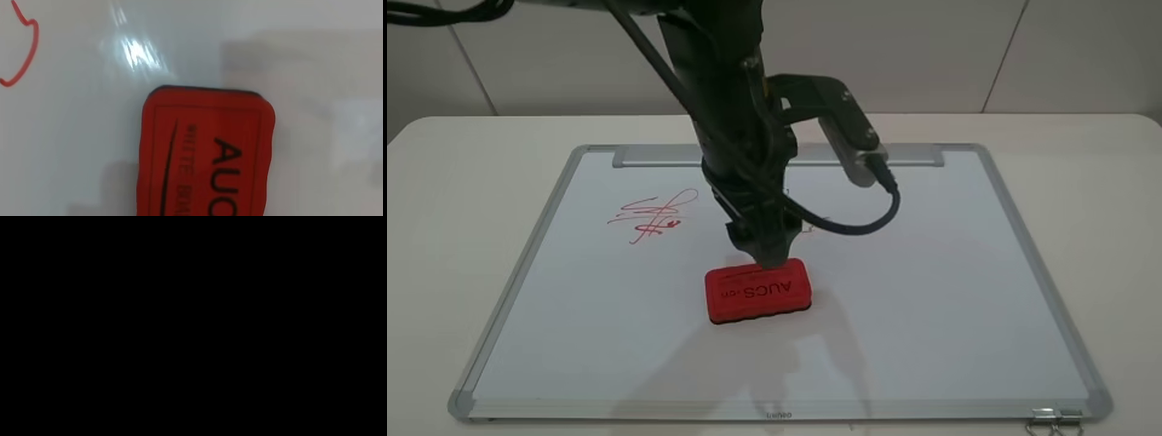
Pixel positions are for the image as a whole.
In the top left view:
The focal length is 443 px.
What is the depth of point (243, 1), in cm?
19.3
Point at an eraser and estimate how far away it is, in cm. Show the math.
Pixel: (204, 206)
Endpoints: (137, 200), (263, 211)
Size in the image = √((263 − 137)² + (211 − 200)²) = 126 px
True size ≈ 5.4 cm
Distance = focal length × true size ÷ size in the image = 443 × 5.4 ÷ 126 = 19.0 cm
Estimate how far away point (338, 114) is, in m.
0.202
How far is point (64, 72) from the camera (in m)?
0.201
